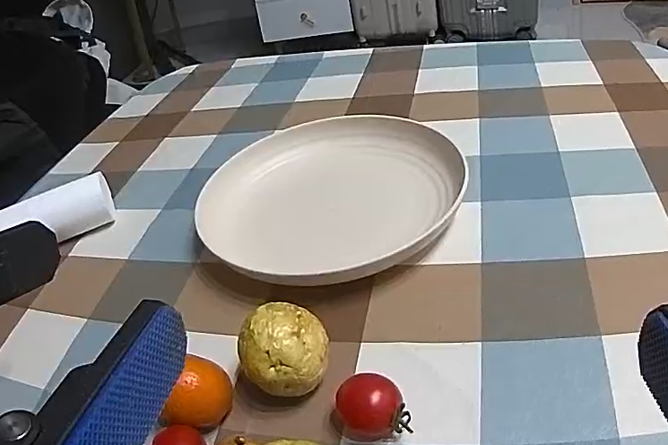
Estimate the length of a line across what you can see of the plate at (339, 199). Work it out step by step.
Physical span ≈ 19.3 cm
Opposite edges: (196, 228), (467, 174)
Span in pixels = √((467 − 196)² + (228 − 174)²) = 276 px
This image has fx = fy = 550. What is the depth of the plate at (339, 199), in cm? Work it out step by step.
Distance from the camera = focal length × physical span / span in pixels = 550 × 19.3 / 276 = 38.5 cm
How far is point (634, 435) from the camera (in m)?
0.214
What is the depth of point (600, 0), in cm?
218.1
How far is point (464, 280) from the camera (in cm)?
32.0
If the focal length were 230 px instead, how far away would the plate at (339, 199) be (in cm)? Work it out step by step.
Distance from the camera = focal length × physical span / span in pixels = 230 × 19.3 / 276 = 16.1 cm
